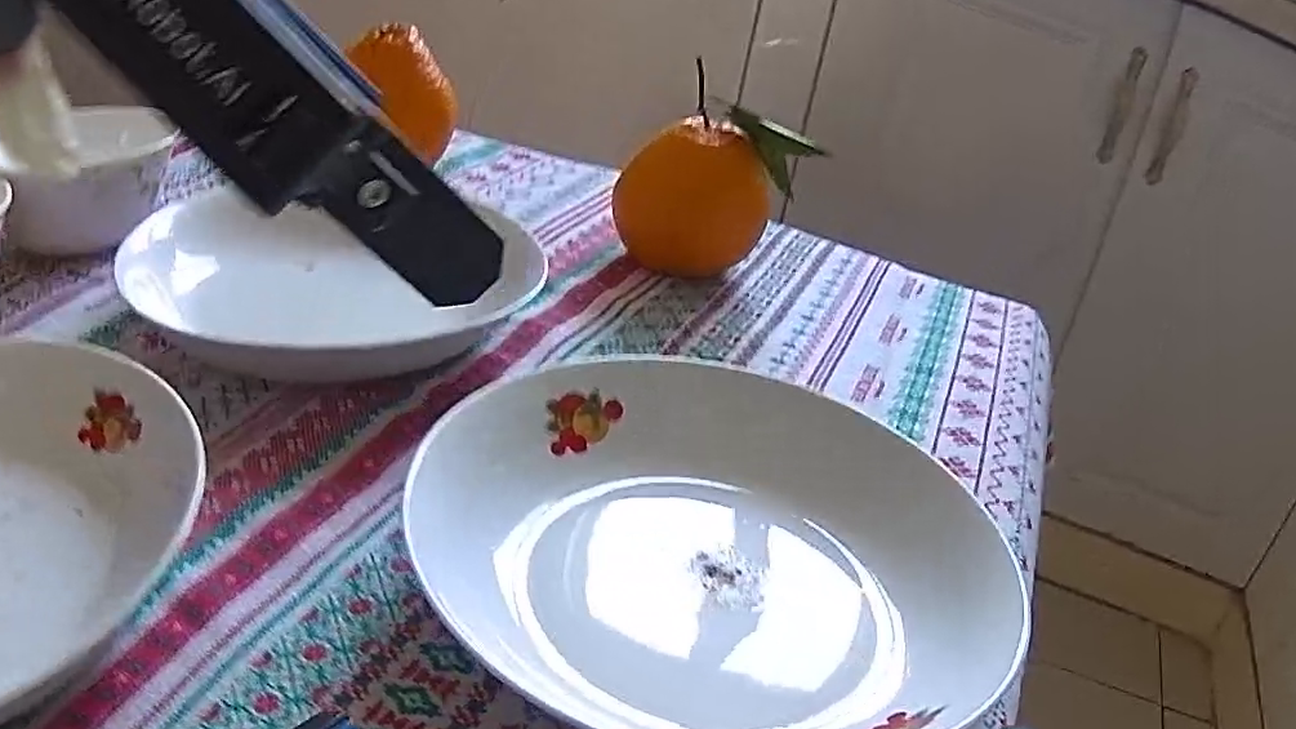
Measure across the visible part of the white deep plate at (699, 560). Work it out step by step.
Real size ≈ 17.6 cm
Opposite edges: (408, 479), (1022, 656)
Size in the image = √((1022 - 408)² + (656 - 479)²) = 639 px
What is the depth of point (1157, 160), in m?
0.944
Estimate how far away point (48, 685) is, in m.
0.178
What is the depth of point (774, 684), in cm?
26.2
